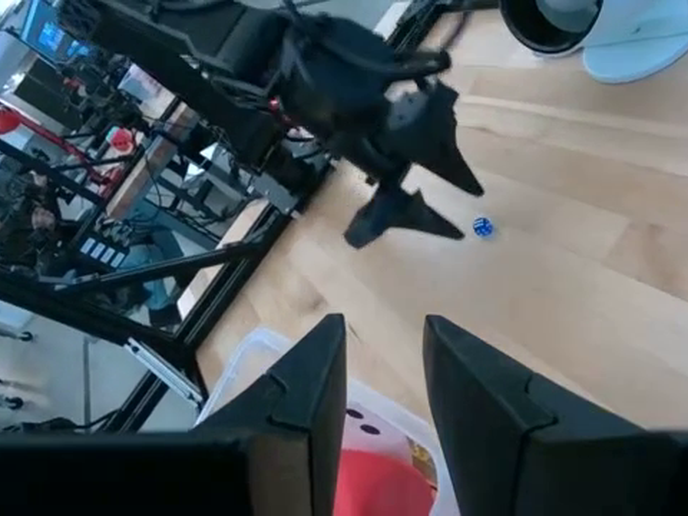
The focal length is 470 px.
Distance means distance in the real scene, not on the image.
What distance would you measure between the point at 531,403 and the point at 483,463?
0.015 metres

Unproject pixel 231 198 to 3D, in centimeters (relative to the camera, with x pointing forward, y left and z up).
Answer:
(328.4, 79.3, 42.0)

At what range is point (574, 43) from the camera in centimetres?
38.7

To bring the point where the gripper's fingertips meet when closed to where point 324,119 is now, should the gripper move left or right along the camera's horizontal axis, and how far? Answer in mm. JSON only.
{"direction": "left", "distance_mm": 26}

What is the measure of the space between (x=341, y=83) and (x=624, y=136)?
0.275 m

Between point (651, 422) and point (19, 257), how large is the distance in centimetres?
211.9

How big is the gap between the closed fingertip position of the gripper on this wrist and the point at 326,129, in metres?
0.276

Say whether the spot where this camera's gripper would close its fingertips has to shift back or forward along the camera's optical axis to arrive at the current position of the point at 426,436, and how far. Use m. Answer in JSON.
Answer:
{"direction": "forward", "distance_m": 0.157}

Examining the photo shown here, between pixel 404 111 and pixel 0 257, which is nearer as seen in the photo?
pixel 404 111

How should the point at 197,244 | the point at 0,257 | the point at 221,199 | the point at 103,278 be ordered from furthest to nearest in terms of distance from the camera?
the point at 221,199, the point at 197,244, the point at 0,257, the point at 103,278

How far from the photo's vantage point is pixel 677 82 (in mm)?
413

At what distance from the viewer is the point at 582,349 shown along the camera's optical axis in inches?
14.25

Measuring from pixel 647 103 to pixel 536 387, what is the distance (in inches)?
18.24

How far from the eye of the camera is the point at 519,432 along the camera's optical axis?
0.061m

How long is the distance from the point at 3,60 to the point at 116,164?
243.2 centimetres

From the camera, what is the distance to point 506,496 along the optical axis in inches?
2.58

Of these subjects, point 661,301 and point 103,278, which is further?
point 103,278

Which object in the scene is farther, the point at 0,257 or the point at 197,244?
the point at 197,244

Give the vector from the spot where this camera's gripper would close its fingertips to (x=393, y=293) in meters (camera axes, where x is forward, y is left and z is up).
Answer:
(0.428, -0.046, -0.022)

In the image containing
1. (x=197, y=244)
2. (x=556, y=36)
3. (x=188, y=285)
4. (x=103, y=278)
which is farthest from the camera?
(x=197, y=244)

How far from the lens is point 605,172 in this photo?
1.379ft

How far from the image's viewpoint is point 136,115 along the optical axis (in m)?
1.989

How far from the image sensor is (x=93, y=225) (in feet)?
6.445

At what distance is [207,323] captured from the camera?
796mm

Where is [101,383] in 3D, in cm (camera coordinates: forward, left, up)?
(328.1, 171.7, -88.6)

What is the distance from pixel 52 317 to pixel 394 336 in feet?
1.670

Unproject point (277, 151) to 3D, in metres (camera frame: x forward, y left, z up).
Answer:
(0.746, 0.107, 0.171)
